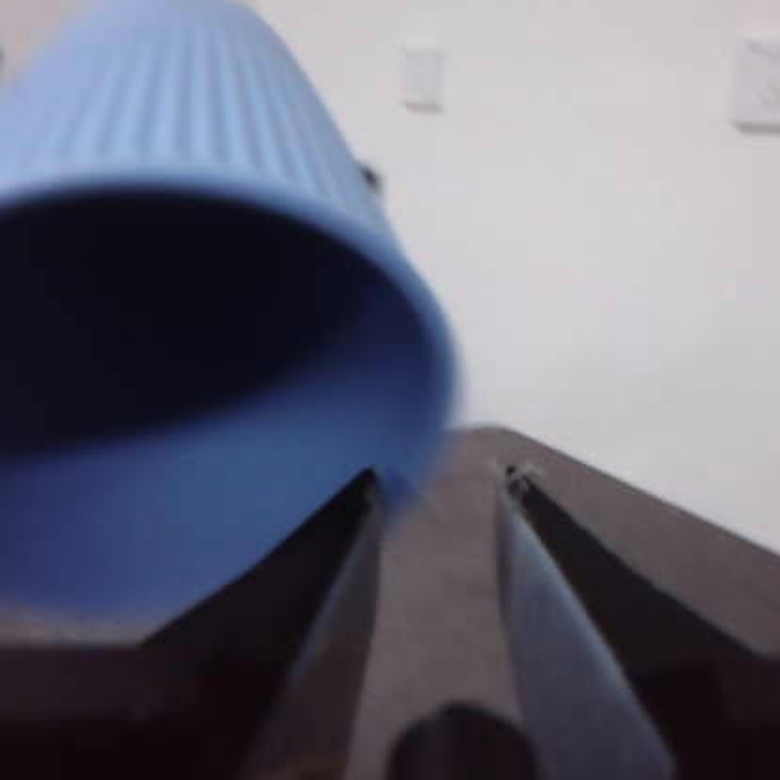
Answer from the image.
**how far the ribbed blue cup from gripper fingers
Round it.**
10cm

